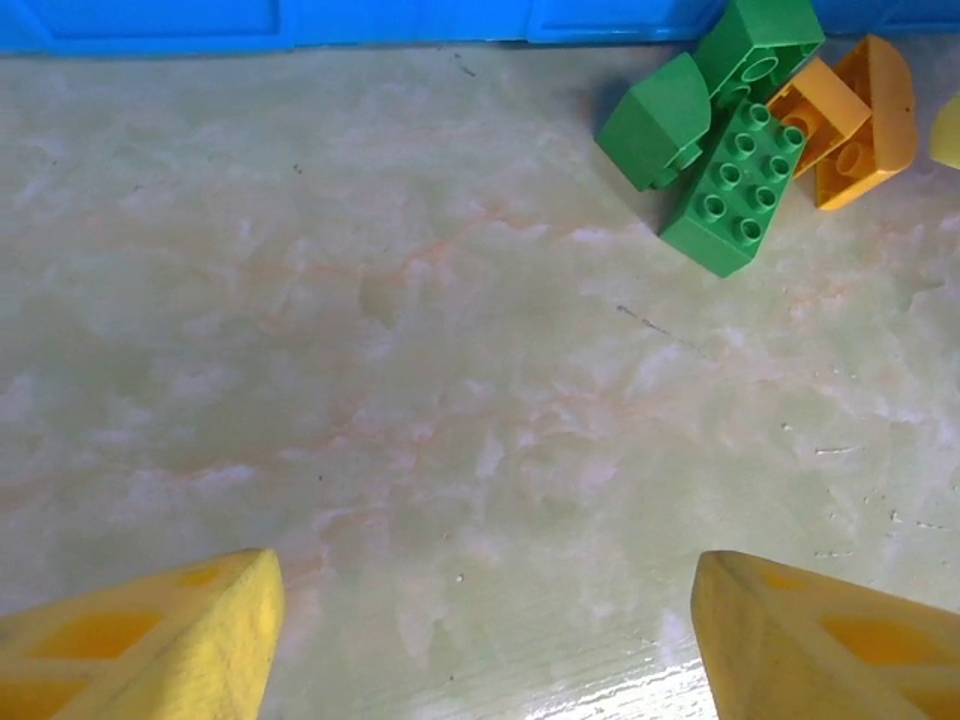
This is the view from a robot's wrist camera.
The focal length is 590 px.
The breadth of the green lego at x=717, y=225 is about 3.2 cm.
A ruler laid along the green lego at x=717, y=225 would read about 6.5 cm.
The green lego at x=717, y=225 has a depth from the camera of 21.5 cm.
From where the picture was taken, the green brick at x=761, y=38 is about 20.2 cm away.
